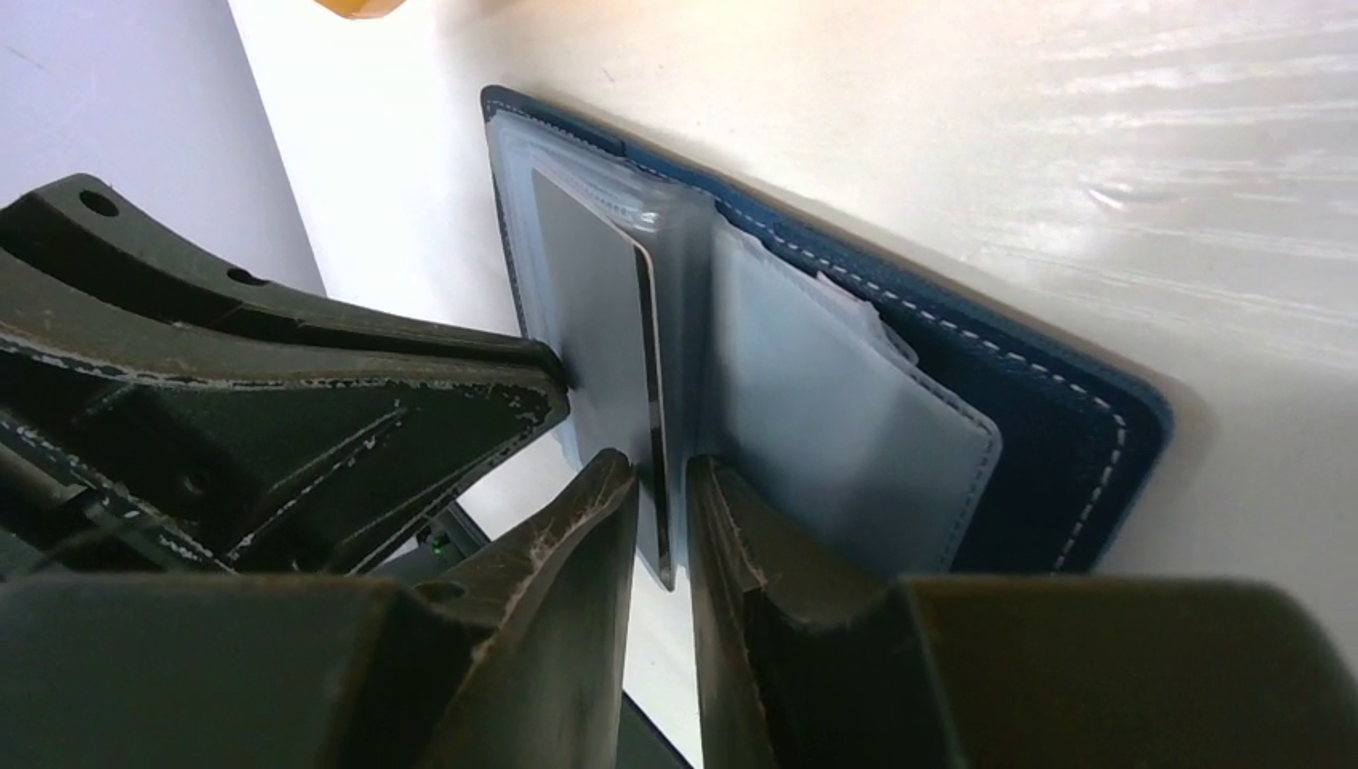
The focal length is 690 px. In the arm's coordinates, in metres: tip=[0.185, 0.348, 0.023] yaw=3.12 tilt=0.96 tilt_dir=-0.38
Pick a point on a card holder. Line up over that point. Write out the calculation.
Card holder: pixel (1006, 388)
Where the gripper would land: (662, 466)
Gap right in the image ≈ 0.061 m
Gap up in the image ≈ 0.049 m
Image right, in the arm's axes = (cos(yaw), sin(yaw)) = (cos(3.12), sin(3.12)) = (-1.000, 0.022)
Image up, in the arm's axes = (-sin(yaw), cos(yaw)) = (-0.022, -1.000)
Move = gap right × image right + gap up × image up = 0.061 × (-1.000, 0.022) + 0.049 × (-0.022, -1.000) = (-0.062, -0.048) m
Goal = tip + move = (0.185, 0.348) + (-0.062, -0.048) = (0.123, 0.300) m
Distance to move = √((-0.062)² + (-0.048)²) = 0.078 m
Lined up before moving (within 0.02 m)? 0.078 ≥ 0.02, so no
